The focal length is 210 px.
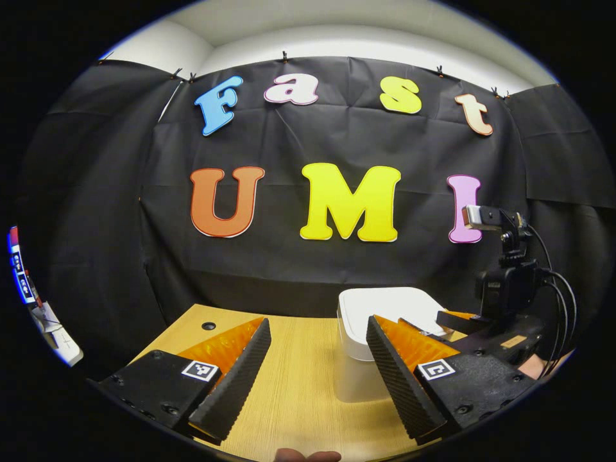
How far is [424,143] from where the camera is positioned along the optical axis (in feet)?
2.046

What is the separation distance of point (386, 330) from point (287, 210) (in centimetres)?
57.9

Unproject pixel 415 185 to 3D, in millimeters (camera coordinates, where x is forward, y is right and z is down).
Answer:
(639, 376, -185)

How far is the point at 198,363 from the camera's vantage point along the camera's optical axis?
0.064 meters

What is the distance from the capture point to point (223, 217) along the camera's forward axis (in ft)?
2.178

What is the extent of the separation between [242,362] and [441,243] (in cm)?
74.8

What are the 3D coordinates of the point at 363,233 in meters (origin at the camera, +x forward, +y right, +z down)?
(0.663, 0.184, 0.010)

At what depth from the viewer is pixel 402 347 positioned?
0.288 ft

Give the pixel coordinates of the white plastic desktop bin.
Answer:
(363, 359)

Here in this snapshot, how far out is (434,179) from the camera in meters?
0.632

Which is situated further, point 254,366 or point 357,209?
point 357,209

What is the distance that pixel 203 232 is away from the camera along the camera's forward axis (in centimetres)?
67.0

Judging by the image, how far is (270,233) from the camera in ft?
2.194

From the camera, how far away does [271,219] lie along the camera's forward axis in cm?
66.3

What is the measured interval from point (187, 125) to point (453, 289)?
1.308 meters

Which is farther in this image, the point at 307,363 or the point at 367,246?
the point at 367,246

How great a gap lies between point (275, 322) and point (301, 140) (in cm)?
72.2
